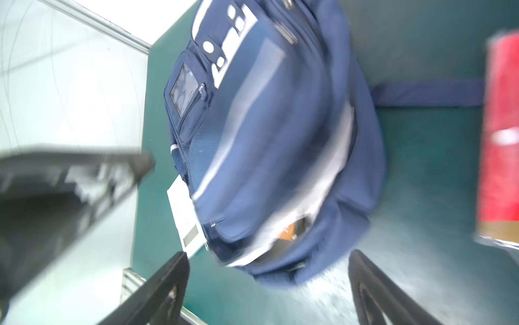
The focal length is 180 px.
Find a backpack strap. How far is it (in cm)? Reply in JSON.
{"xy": [442, 93], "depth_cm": 18.1}
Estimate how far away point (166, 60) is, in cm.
58.3
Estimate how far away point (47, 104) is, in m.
0.48
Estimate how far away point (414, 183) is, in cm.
18.8
